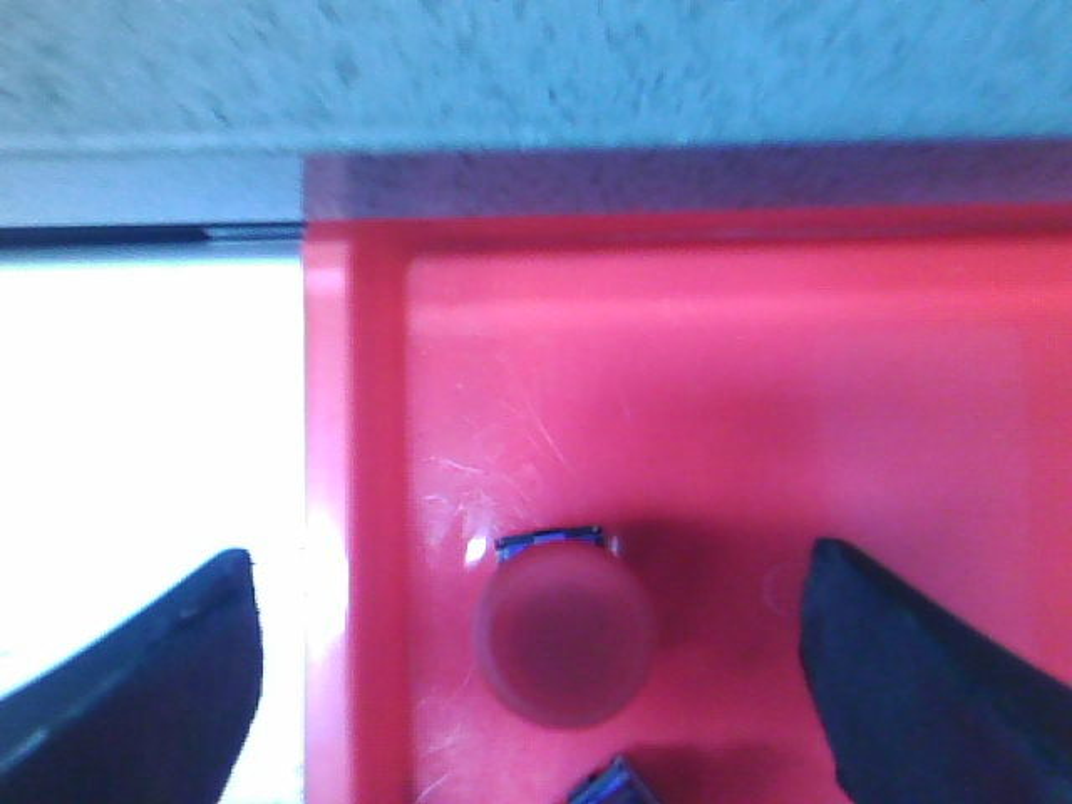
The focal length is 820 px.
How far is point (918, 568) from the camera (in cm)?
24.2
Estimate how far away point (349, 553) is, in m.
0.21
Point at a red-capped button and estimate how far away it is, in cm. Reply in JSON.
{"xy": [565, 633], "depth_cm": 16.4}
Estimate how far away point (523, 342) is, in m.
0.25
